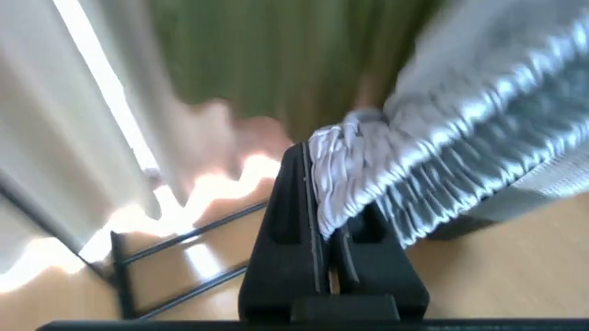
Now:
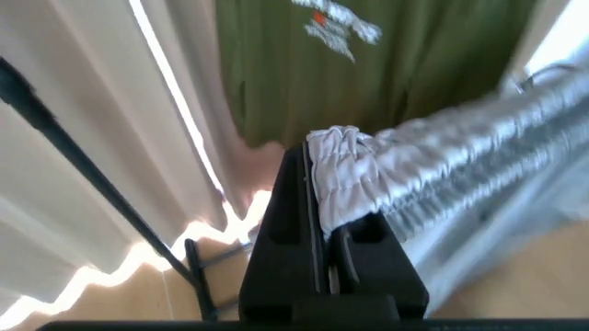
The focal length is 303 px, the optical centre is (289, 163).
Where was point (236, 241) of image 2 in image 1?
[172, 232]
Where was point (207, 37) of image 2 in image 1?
out of view
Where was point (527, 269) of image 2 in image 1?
[499, 259]
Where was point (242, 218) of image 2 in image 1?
[183, 204]
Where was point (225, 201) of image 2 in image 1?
[157, 182]
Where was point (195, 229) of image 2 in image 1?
[121, 219]
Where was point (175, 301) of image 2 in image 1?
[88, 307]
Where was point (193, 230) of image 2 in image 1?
[118, 220]
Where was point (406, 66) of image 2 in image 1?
out of view
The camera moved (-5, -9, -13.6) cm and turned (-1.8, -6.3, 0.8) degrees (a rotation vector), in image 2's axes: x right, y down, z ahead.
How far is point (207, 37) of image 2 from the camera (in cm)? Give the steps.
Match in image 1: out of view, so can't triangulate
Depth ≈ 56.7 cm
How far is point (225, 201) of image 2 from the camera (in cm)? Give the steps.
Match in image 1: (157, 182)
Lens distortion: small
With the camera's turn undone = (157, 182) rotated by (1.8, 6.3, -0.8) degrees = (195, 173)
Disparity in x = 195 − 225 = -30 px
Pixels from centre = 195 − 289 = -94 px
Depth = (focal length × move right − pixels from centre × move ahead) / disparity = (303 × (-5) − (-94) × (-13.6)) / (-30) = (-1515 − 1278.4) / (-30) = -2793.4 / (-30) = 93.1 cm
